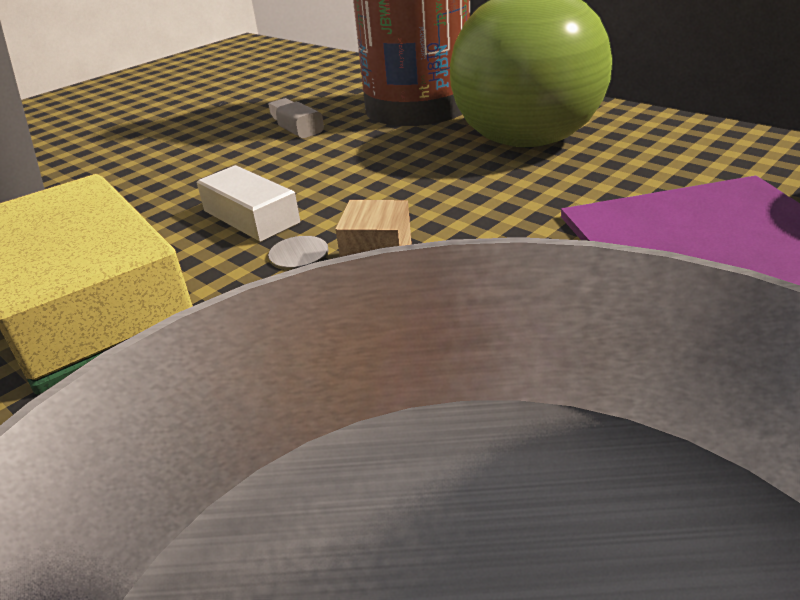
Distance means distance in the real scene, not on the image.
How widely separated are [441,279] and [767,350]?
3.50 inches

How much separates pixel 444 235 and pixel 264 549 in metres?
0.166

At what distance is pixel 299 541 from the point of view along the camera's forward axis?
0.169m

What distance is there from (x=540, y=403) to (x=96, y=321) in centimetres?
14.9

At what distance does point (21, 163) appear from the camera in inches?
13.05

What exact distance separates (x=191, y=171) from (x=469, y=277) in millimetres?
232

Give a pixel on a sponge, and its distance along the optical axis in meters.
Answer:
[80,277], 0.223 meters

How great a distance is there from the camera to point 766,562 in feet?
0.506

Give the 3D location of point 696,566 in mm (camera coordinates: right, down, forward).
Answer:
(68, 61, 155)

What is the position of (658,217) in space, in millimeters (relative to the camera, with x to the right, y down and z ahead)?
(110, -35, 286)

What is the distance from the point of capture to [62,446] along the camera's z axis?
6.23 inches

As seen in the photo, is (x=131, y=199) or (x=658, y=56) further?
(x=658, y=56)

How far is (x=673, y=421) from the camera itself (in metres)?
0.187

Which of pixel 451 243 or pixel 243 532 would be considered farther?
pixel 451 243

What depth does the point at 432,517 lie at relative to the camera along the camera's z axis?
17.1 centimetres

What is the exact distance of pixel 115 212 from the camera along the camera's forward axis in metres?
0.261

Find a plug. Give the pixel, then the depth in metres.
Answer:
(297,117), 0.397 metres

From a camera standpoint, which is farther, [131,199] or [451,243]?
[131,199]

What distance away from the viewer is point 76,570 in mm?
153
